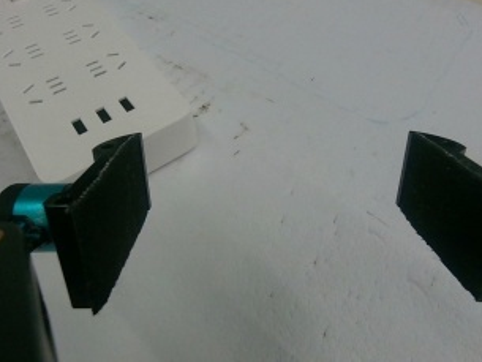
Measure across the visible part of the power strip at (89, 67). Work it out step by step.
Real size ≈ 8.5 cm
Edge pixels: (6, 108), (135, 45)
Apparent size = sqrt((135 - 6)^2 + (108 - 45)^2) = 144 px
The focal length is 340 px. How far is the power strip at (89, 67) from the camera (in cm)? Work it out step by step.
Distance = focal length * real size / apparent size = 340 * 8.5 / 144 = 20.1 cm
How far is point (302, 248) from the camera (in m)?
0.18
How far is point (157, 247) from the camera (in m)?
0.18
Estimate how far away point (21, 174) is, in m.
0.20
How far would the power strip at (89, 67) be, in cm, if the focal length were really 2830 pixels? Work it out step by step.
Distance = focal length * real size / apparent size = 2830 * 8.5 / 144 = 167.0 cm
